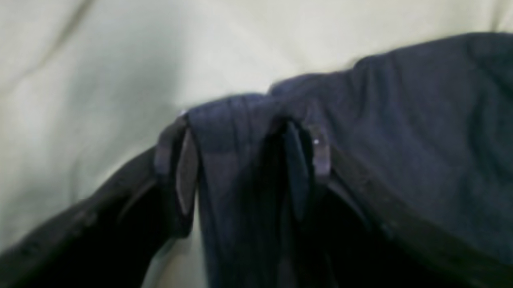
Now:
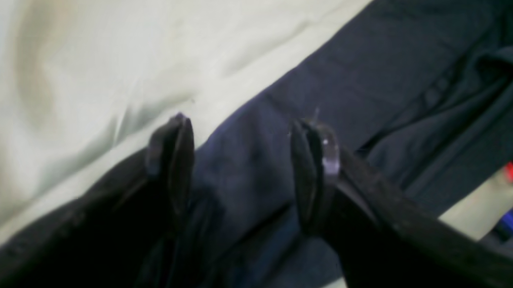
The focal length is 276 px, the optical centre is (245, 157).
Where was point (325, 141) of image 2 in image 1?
on the gripper
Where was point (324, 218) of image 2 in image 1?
on the gripper
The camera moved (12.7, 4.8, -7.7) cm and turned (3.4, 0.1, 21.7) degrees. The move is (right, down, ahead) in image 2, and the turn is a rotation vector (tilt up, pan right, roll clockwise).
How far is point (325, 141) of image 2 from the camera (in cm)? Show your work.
Match in image 1: it moves with the camera, so can't triangulate
Depth ≈ 8.0 cm
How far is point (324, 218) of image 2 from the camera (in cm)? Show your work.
Match in image 1: it moves with the camera, so can't triangulate
Depth ≈ 8.6 cm
